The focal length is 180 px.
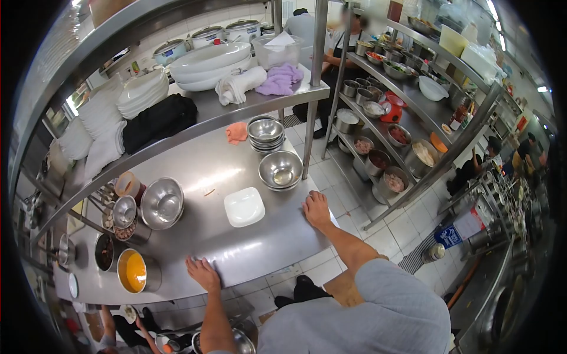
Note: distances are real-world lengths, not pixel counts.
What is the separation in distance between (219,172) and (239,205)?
10.06 inches

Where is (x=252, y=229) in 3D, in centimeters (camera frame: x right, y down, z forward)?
(-13.7, 21.4, 71.3)

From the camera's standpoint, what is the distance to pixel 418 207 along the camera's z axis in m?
1.695

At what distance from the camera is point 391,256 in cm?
144.1

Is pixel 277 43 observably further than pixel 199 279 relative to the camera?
No

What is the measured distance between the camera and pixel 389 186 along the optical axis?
1.073 m

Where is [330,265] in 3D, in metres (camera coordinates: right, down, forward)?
(0.341, 0.677, 1.249)

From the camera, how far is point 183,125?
0.322 meters

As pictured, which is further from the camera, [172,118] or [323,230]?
[323,230]

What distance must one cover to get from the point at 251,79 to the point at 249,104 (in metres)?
0.058

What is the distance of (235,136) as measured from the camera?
93.5cm

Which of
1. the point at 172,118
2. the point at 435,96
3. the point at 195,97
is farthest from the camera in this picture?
the point at 435,96

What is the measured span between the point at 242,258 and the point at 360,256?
1.485ft

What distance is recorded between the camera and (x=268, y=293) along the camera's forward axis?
1.302 meters

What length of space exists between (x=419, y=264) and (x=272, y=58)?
6.915ft

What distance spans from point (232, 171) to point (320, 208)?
455 millimetres

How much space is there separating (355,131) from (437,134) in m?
0.917

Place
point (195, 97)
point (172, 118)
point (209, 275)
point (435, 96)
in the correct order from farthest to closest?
point (435, 96), point (209, 275), point (195, 97), point (172, 118)

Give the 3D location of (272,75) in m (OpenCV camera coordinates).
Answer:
(-0.031, -0.234, 0.371)

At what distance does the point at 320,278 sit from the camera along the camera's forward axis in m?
1.292

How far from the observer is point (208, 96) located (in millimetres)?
405

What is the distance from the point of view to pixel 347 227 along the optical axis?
1.581 meters
